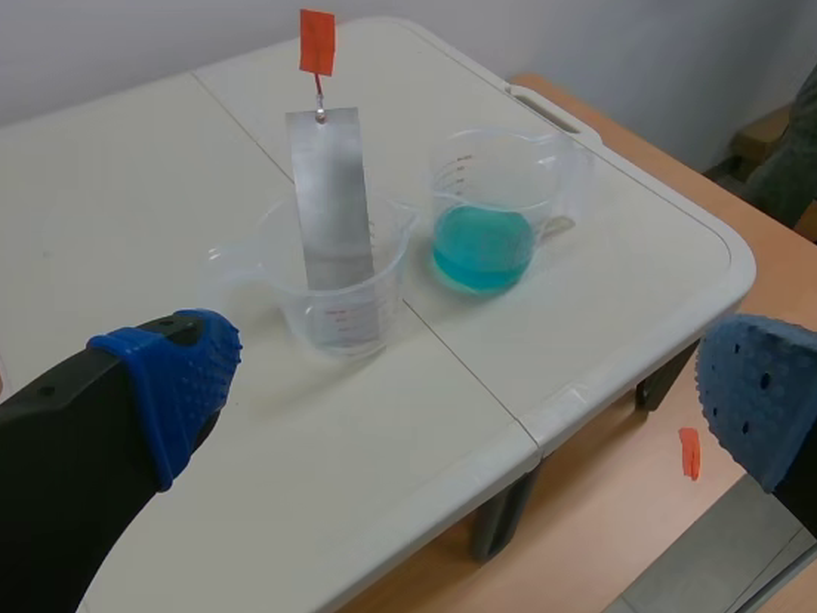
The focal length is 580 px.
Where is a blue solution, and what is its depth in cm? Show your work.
Position in the image: (483, 246)
Edges: (433, 243), (530, 258)
Size in pixels = sqrt((530 - 433)^2 + (258 - 243)^2) = 98 px
Actual size ≈ 7.2 cm
Depth = focal length * actual size / size in pixels = 580 * 7.2 / 98 = 42.6 cm
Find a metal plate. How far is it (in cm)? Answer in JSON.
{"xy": [333, 219], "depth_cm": 37.2}
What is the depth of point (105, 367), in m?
0.08
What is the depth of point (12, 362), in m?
0.38
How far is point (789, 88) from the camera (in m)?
2.00
